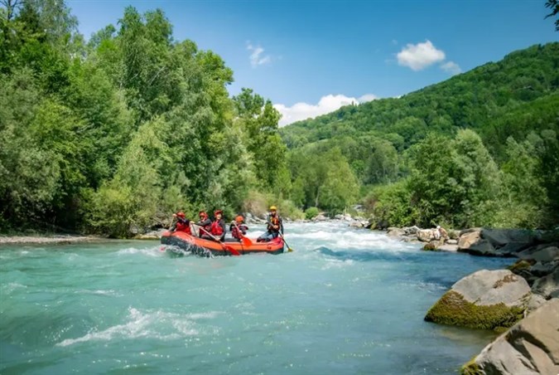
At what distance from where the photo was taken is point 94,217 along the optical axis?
2225 centimetres

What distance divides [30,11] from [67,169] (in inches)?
626

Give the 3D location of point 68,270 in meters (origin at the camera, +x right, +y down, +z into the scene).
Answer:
(-5.60, 2.21, 12.55)

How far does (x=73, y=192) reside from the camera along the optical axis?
21234 mm

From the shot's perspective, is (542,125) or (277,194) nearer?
(277,194)

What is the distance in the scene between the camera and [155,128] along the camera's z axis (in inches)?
1015

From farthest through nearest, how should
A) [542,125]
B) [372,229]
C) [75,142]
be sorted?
[542,125] → [372,229] → [75,142]

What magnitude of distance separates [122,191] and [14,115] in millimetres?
5361

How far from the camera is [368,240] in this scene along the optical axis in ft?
83.7

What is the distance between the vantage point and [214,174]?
104 ft

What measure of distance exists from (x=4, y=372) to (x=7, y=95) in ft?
51.7

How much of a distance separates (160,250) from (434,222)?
19831mm

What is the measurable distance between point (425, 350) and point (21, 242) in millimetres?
16133

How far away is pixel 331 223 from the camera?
50344 mm

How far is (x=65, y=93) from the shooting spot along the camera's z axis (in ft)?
72.2

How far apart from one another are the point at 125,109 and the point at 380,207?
20.4 m

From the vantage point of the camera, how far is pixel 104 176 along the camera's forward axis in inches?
907

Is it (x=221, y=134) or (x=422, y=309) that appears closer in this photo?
(x=422, y=309)

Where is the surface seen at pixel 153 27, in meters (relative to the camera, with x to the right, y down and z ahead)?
(-7.78, -9.86, 29.27)

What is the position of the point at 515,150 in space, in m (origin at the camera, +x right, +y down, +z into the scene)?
(23.47, -3.66, 47.06)

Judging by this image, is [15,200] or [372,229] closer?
[15,200]

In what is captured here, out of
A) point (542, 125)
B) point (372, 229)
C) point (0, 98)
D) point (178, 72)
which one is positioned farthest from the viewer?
point (542, 125)

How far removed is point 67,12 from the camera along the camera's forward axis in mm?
33781
